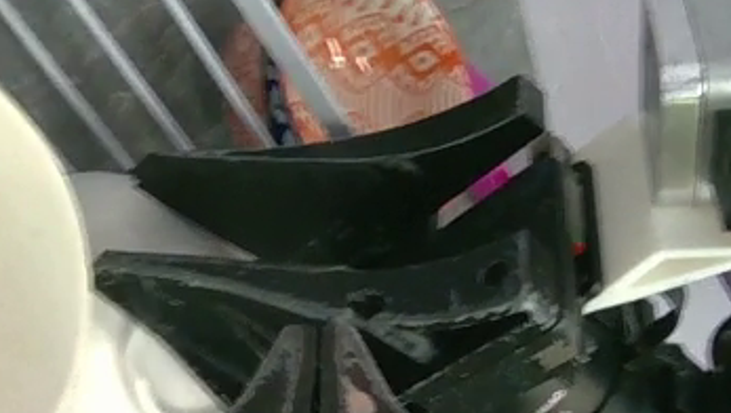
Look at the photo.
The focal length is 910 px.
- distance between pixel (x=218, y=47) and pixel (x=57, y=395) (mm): 216
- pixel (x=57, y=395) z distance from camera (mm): 225
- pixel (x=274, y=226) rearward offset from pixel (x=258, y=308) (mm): 45
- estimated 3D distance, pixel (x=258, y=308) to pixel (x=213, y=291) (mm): 13
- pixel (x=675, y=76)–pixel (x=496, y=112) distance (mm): 62
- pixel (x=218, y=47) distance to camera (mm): 405
